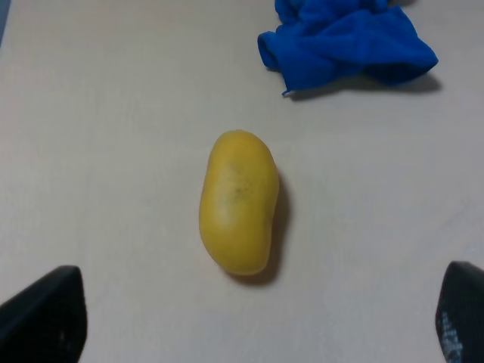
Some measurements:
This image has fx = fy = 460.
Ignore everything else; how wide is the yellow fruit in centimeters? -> About 5.9 centimetres.
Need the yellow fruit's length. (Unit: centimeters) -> About 11.3 centimetres.
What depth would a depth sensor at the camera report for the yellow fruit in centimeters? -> About 34.5 centimetres.
